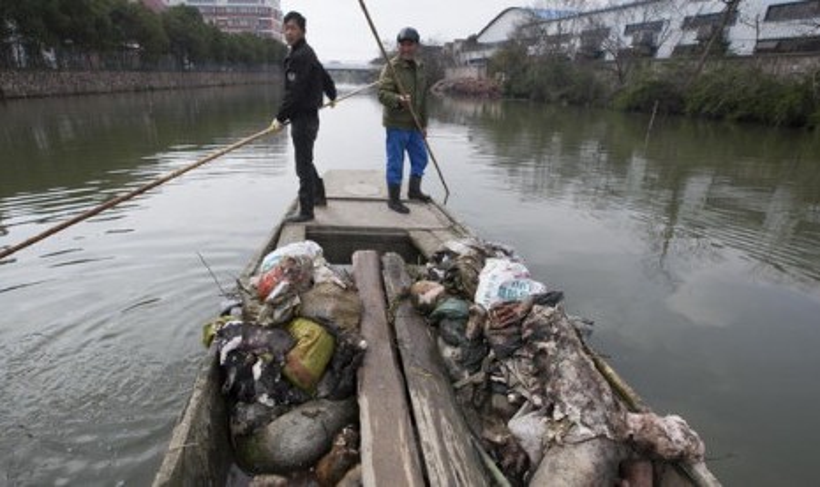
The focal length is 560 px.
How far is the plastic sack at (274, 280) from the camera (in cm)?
346.9
